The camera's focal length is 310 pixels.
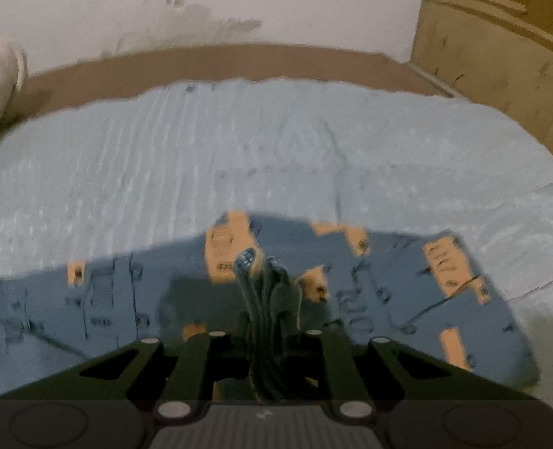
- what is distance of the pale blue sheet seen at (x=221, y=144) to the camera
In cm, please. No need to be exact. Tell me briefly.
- Its depth is about 37 cm.
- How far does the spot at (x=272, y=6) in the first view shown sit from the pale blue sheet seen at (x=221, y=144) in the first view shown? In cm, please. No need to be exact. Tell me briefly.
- 105 cm or so.
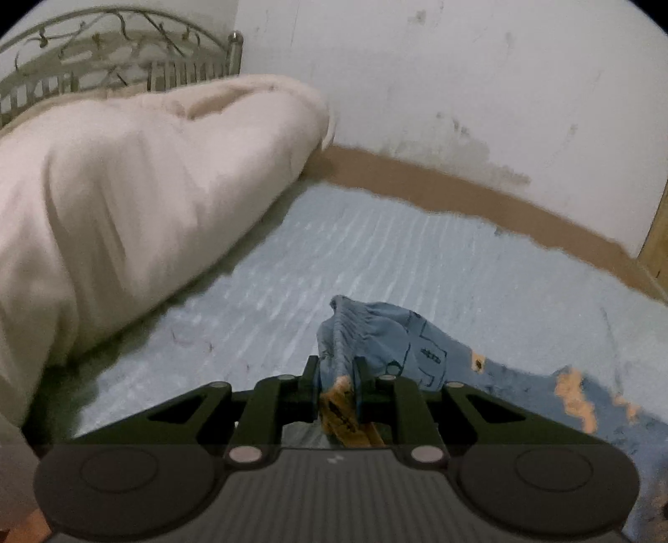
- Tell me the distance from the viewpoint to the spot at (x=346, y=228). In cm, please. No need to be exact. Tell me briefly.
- Somewhere near 47 cm.
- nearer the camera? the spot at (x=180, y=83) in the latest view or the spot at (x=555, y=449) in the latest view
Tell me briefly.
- That's the spot at (x=555, y=449) in the latest view.
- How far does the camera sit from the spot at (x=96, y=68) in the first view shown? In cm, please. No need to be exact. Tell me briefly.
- Around 88 cm.
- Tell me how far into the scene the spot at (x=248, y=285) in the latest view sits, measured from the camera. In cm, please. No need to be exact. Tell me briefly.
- I'd estimate 33 cm.
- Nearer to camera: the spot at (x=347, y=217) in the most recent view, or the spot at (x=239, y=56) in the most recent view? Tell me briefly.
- The spot at (x=347, y=217) in the most recent view is nearer the lens.
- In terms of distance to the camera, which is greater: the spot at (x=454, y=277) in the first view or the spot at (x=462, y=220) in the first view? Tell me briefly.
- The spot at (x=462, y=220) in the first view is more distant.
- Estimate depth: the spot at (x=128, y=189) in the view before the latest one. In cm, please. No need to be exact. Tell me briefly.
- 30 cm.
